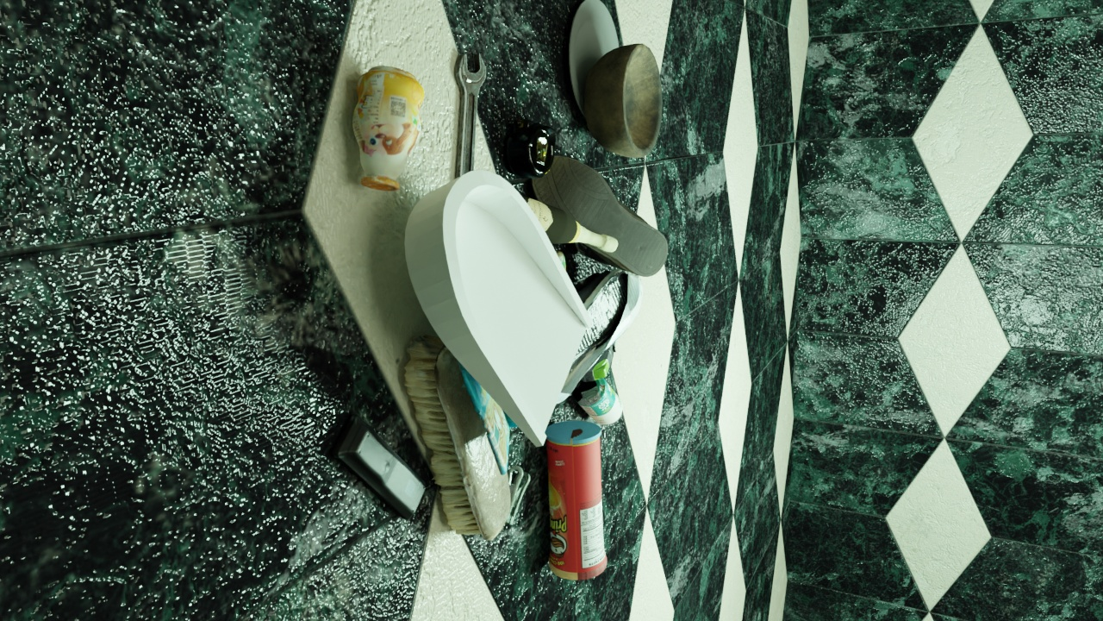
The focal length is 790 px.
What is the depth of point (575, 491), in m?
1.111
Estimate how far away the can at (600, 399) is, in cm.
123.8
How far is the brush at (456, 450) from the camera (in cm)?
89.8
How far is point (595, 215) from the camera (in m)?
1.073
